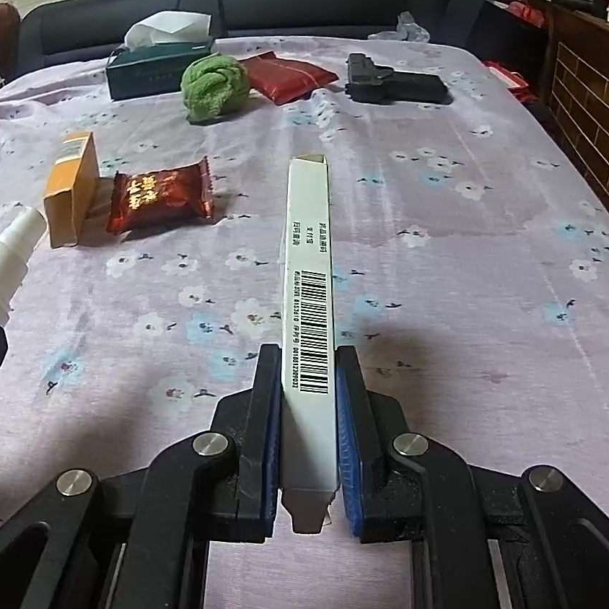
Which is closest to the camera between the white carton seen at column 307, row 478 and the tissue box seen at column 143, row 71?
the white carton

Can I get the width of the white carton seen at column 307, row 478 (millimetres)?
~13mm

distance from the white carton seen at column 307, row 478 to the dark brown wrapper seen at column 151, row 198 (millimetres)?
~233mm

